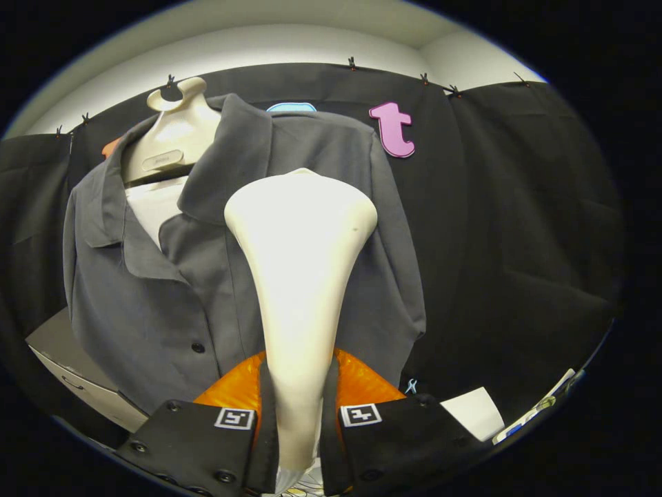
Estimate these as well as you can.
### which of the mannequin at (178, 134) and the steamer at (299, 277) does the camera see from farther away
The mannequin sits farther back.

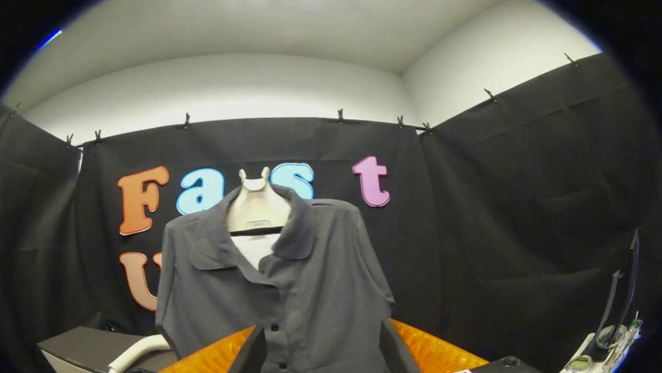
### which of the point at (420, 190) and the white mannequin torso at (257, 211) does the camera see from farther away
The point at (420, 190) sits farther back.

